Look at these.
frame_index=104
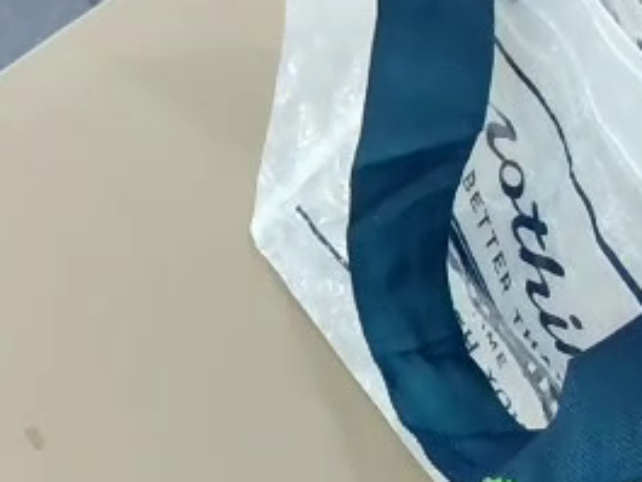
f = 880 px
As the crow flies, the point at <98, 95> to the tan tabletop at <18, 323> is 13.5 cm.
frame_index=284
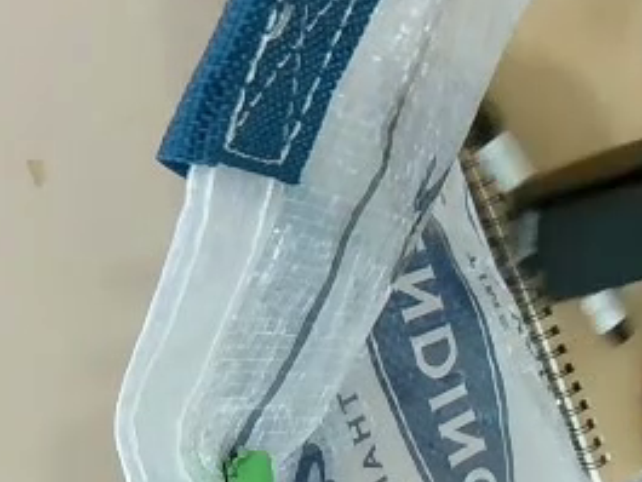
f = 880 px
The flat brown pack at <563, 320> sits 33.1 cm from the camera.
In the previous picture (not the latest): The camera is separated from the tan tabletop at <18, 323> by 43.8 cm.
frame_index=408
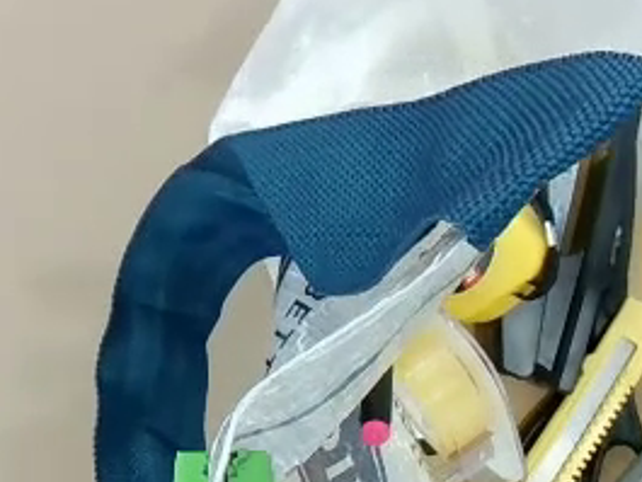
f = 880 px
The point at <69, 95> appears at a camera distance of 36.9 cm.
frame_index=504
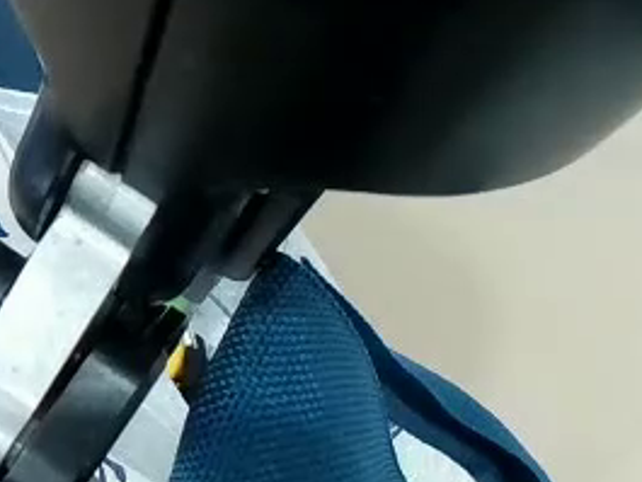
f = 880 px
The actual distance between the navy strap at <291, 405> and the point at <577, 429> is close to 33.7 cm.
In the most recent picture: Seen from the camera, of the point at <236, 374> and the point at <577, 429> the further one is the point at <577, 429>.
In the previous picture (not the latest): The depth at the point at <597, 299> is 33.1 cm.
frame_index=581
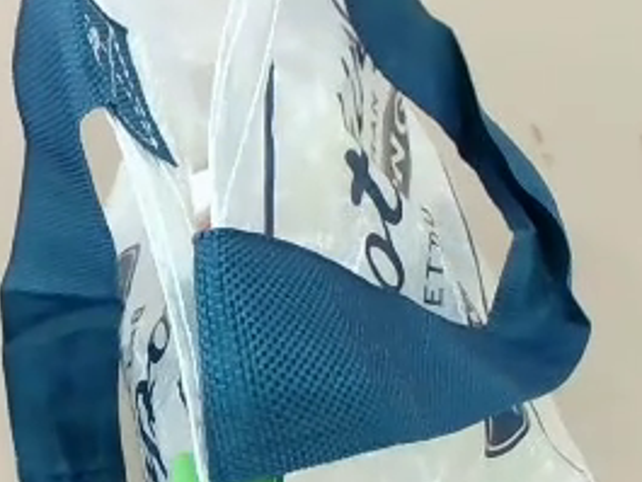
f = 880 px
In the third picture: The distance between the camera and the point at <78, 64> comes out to 37.0 cm.
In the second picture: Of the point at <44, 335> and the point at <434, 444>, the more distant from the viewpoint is the point at <44, 335>.
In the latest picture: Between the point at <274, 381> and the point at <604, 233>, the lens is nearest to the point at <274, 381>.
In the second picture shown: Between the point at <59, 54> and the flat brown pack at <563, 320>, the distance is 24.3 cm.
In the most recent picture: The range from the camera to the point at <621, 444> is 39.0 cm.
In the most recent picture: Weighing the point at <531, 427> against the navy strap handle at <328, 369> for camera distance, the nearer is the navy strap handle at <328, 369>.
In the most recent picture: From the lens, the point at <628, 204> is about 41.8 cm away.
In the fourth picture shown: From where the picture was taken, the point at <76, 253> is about 8.8 cm away.
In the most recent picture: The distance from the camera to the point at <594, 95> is 43.4 cm.
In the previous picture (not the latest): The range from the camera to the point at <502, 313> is 43.1 cm.
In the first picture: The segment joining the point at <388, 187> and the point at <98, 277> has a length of 22.0 cm.
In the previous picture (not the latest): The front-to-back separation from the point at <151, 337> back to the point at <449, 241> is 33.8 cm.
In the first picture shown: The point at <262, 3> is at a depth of 49.3 cm.
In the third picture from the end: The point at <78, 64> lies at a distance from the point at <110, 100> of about 2.2 cm.
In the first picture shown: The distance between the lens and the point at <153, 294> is 44.2 cm.
